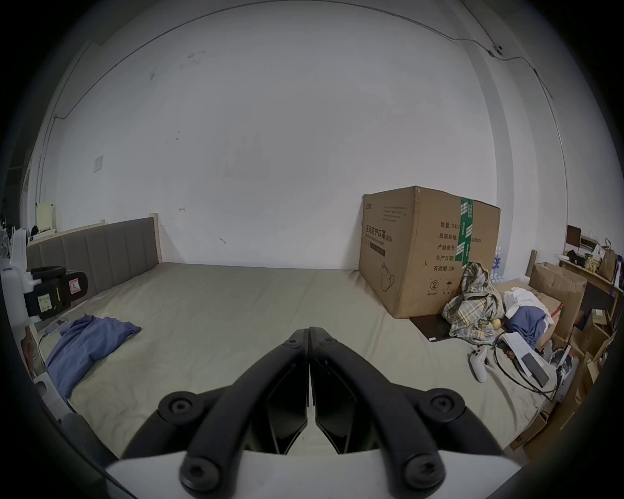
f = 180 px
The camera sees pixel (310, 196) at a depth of 110.4cm.
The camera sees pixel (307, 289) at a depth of 88.1cm.
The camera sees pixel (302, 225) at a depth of 114.6cm.
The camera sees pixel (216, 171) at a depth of 104.3cm.
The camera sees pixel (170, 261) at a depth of 116.7cm.
